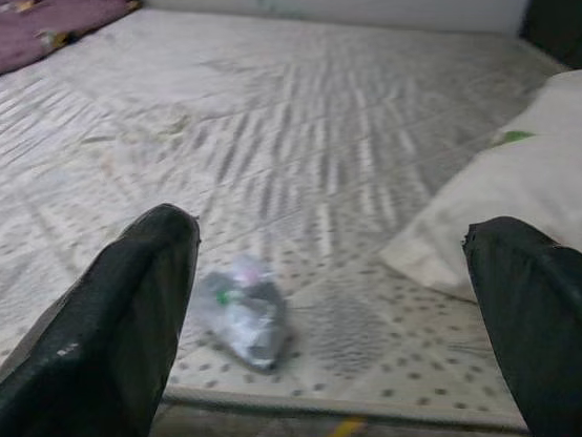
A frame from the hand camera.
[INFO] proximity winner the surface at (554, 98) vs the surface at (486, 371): the surface at (486, 371)
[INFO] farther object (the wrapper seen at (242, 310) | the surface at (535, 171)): the surface at (535, 171)
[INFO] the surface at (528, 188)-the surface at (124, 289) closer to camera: the surface at (124, 289)
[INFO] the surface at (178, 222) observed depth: 8.9 centimeters
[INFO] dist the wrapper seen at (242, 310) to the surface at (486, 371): 20.6 centimeters
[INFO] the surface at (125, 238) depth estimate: 7.6 centimeters
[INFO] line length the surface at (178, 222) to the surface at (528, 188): 36.3 centimeters
